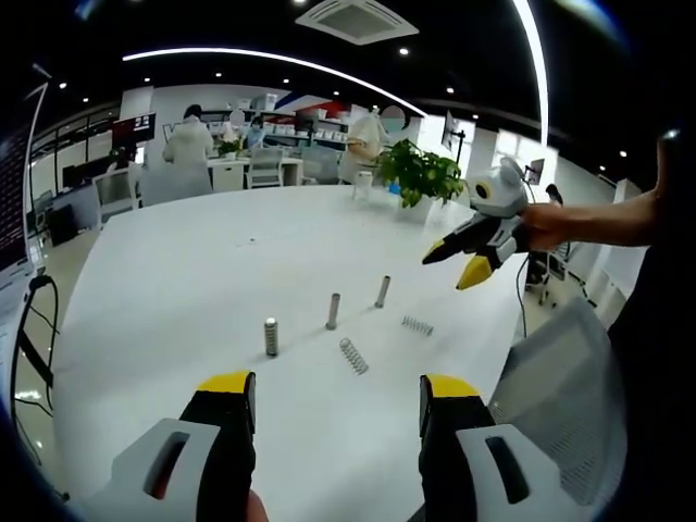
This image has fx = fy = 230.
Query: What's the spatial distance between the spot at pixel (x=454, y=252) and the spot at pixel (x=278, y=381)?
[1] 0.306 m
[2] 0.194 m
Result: [1]
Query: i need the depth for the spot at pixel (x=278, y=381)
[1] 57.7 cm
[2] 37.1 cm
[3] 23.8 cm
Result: [3]
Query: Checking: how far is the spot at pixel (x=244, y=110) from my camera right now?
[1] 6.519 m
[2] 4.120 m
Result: [2]
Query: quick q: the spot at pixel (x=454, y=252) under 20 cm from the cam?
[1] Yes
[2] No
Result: [2]
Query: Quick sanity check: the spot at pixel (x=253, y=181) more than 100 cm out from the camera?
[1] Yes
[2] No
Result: [1]
